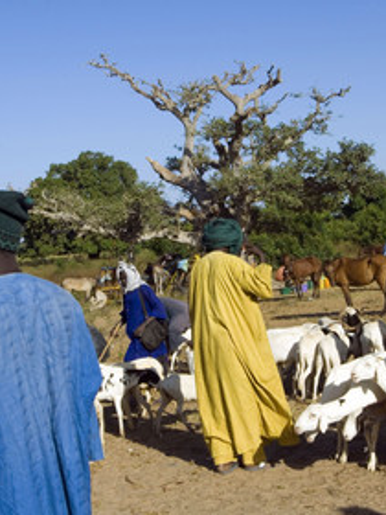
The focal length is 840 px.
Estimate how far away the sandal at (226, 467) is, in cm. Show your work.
Endpoints: (215, 469), (238, 465)
True size ≈ 17.1 cm
Size in pixels = sqrt((238 - 215)^2 + (469 - 465)^2) = 23 px
Depth = focal length * true size / size in pixels = 840 * 17.1 / 23 = 624.5 cm
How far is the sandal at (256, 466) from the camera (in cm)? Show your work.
Endpoints: (244, 469), (268, 464)
True size ≈ 17.2 cm
Size in pixels = sqrt((268 - 244)^2 + (469 - 464)^2) = 25 px
Depth = focal length * true size / size in pixels = 840 * 17.2 / 25 = 577.9 cm
